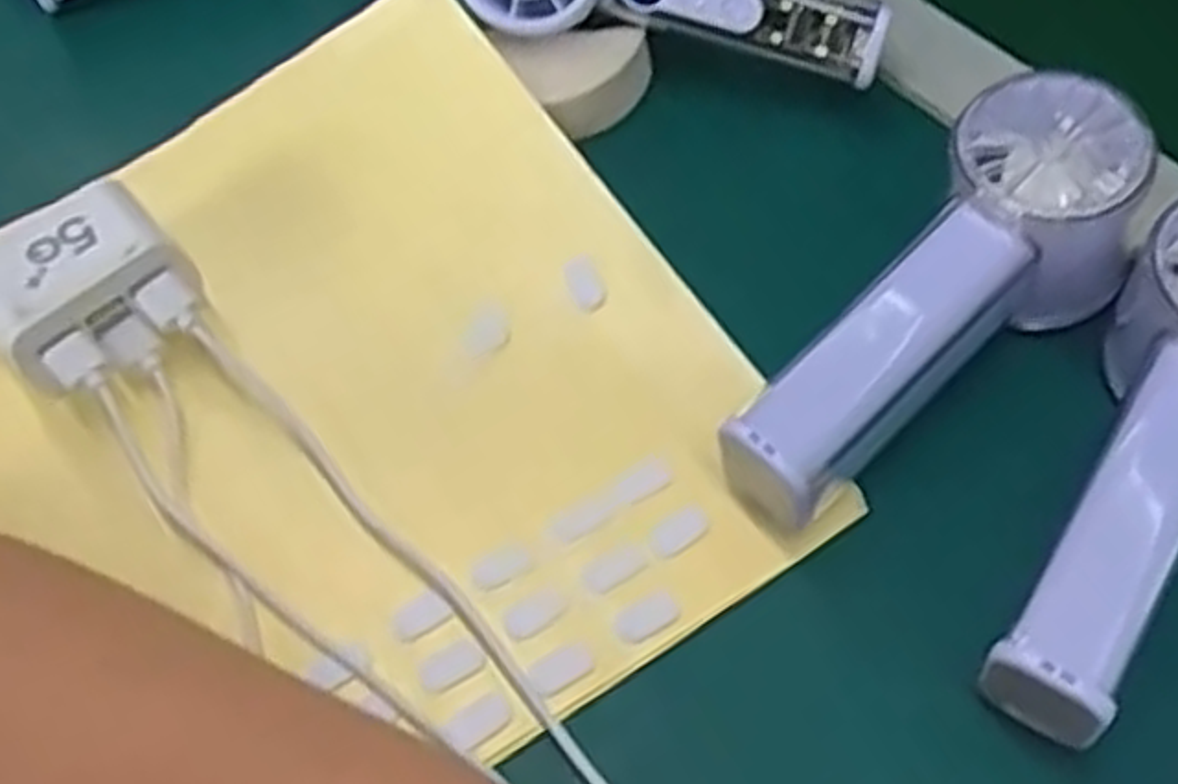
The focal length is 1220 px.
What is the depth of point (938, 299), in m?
0.319
